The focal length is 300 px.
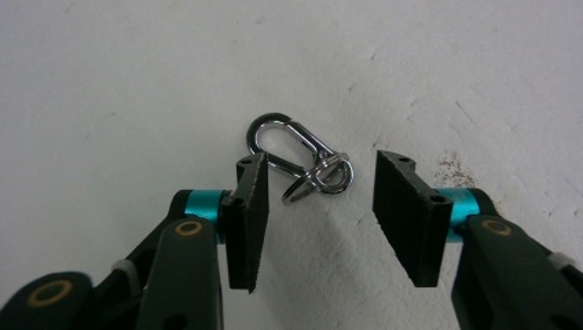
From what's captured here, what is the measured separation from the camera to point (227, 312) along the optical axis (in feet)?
0.395

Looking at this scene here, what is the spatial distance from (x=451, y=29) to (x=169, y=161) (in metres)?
0.149

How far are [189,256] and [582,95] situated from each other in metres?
0.182

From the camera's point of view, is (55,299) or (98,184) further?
(98,184)

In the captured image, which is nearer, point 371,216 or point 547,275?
point 547,275

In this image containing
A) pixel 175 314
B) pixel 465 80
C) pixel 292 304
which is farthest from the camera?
pixel 465 80

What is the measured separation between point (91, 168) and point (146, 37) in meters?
0.068

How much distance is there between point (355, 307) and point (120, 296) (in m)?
0.090

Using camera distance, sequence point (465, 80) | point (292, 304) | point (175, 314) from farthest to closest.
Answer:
point (465, 80)
point (292, 304)
point (175, 314)

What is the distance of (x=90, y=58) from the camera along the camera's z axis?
14.5cm

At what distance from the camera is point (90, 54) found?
0.146m

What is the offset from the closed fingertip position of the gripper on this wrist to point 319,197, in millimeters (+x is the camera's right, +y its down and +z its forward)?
(4, 8, 17)

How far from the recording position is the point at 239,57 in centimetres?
14.4

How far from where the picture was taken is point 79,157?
0.135 metres

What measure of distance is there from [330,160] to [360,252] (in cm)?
4.0

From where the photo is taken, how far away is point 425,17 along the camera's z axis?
148 millimetres

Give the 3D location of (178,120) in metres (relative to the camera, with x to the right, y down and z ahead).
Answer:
(-0.052, -0.021, 0.138)

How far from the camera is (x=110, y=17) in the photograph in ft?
0.490

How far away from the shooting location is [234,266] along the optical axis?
74mm

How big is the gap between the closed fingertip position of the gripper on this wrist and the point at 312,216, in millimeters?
22

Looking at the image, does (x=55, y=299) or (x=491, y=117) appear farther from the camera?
(x=491, y=117)

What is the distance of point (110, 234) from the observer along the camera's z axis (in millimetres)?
128

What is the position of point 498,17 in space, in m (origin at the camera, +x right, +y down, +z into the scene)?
(0.103, -0.073, 0.147)

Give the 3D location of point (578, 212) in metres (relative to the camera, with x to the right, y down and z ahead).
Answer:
(0.123, 0.021, 0.128)

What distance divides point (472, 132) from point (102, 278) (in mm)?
173

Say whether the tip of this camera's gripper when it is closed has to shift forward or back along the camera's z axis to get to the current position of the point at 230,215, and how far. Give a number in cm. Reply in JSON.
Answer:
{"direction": "back", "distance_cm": 4.2}

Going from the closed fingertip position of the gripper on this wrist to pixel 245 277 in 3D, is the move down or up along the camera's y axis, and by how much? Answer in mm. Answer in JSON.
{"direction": "down", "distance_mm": 21}
